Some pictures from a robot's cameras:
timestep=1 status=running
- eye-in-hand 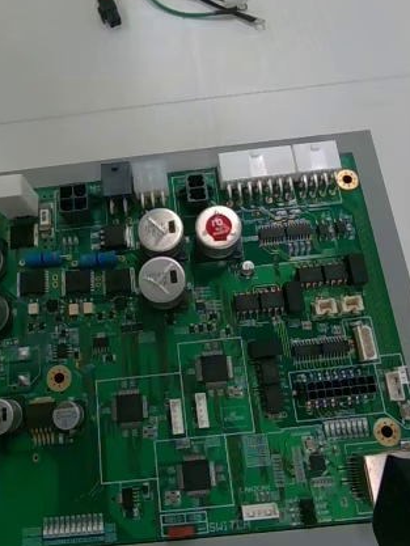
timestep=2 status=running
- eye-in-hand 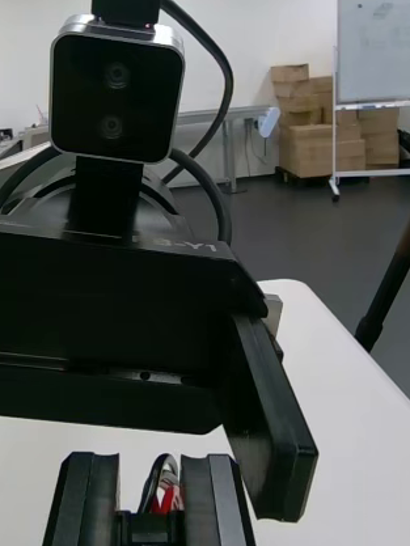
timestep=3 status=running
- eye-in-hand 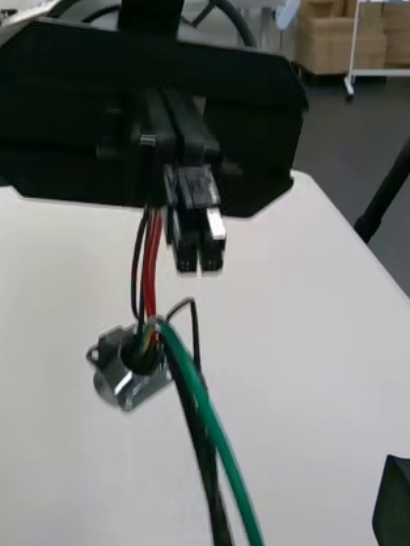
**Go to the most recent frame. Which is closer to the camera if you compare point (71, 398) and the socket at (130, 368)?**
the socket at (130, 368)

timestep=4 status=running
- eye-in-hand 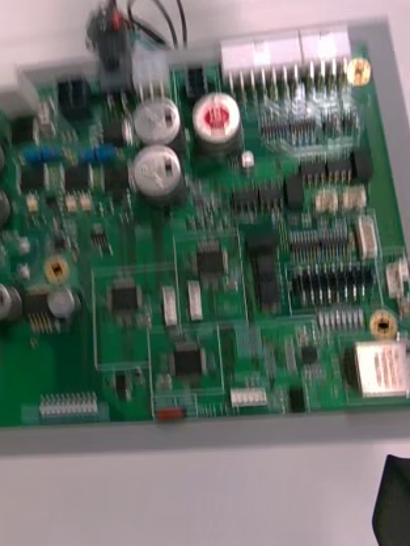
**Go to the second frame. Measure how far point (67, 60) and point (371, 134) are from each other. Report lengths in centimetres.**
542.9 centimetres

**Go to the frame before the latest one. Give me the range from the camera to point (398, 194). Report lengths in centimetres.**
310.3 centimetres

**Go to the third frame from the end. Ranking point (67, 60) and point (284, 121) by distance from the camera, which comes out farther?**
point (284, 121)

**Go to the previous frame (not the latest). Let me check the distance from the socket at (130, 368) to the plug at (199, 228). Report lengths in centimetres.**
13.0 centimetres

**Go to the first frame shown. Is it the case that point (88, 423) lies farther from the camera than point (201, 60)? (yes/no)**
no

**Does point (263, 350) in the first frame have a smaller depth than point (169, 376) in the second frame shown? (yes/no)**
no

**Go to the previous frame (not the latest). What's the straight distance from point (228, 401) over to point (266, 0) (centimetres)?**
505.2 centimetres

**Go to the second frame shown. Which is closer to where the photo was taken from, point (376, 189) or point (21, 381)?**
point (21, 381)

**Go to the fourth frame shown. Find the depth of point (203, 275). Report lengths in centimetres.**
19.9 centimetres

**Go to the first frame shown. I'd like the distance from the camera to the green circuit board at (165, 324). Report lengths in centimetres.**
20.8 centimetres

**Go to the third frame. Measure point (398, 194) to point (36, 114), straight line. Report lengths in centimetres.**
319.0 centimetres

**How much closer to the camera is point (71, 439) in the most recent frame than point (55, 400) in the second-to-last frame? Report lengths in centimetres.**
39.0 centimetres

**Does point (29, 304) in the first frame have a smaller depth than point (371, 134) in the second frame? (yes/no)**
yes

